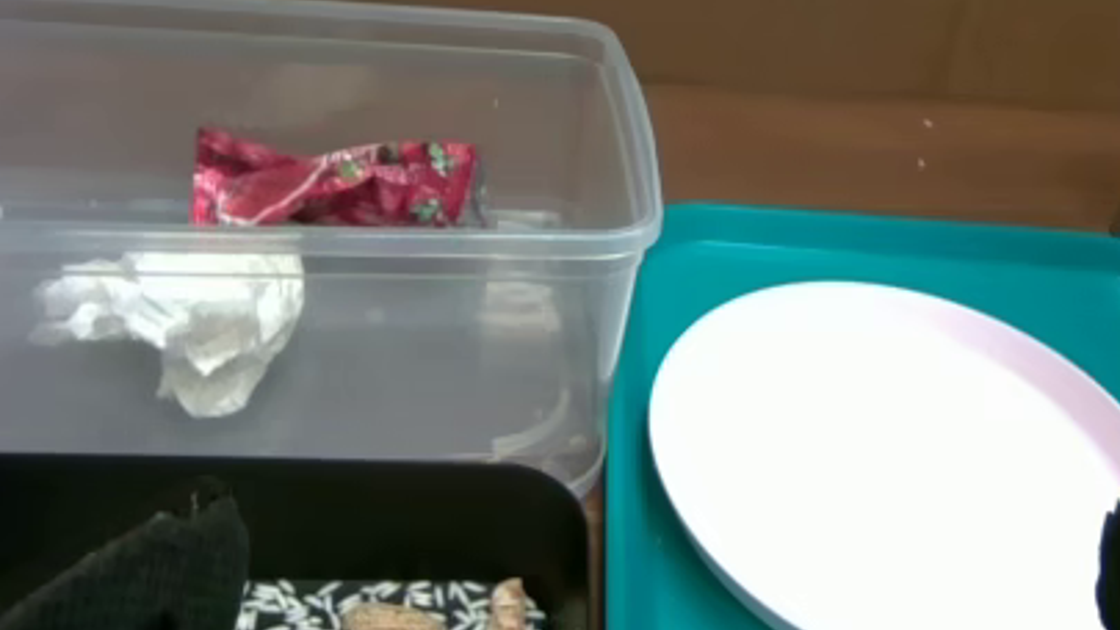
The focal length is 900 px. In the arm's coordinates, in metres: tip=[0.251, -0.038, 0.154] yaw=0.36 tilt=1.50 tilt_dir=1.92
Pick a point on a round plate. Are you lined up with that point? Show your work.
Round plate: at (900, 457)
Where the gripper would land if lowered vertically: below the picture
Error right in the picture ≈ 0.106 m
Error up in the picture ≈ 0.176 m
Picture right, in the arm's axes = (cos(yaw), sin(yaw)) = (cos(0.36), sin(0.36)) = (0.936, 0.352)
Picture up, in the arm's axes = (-sin(yaw), cos(yaw)) = (-0.352, 0.936)
Move = error right × picture right + error up × picture up = 0.106 × (0.936, 0.352) + 0.176 × (-0.352, 0.936) = (0.037, 0.202) m
New position = tip + move = (0.251, -0.038) + (0.037, 0.202) = (0.288, 0.164) m
Distance to move = √(0.037² + 0.202²) = 0.205 m
Lined up (within 0.02 m)? 0.205 ≥ 0.02, so no
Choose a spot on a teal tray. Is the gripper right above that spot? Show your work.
Teal tray: at (1077, 288)
Where the gripper would land if lowered vertically: below the picture
Error right in the picture ≈ 0.229 m
Error up in the picture ≈ 0.311 m
Picture right, in the arm's axes = (cos(yaw), sin(yaw)) = (cos(0.36), sin(0.36)) = (0.936, 0.352)
Picture up, in the arm's axes = (-sin(yaw), cos(yaw)) = (-0.352, 0.936)
Move = error right × picture right + error up × picture up = 0.229 × (0.936, 0.352) + 0.311 × (-0.352, 0.936) = (0.105, 0.372) m
New position = tip + move = (0.251, -0.038) + (0.105, 0.372) = (0.356, 0.334) m
Distance to move = √(0.105² + 0.372²) = 0.387 m
Lined up (within 0.02 m)? 0.387 ≥ 0.02, so no
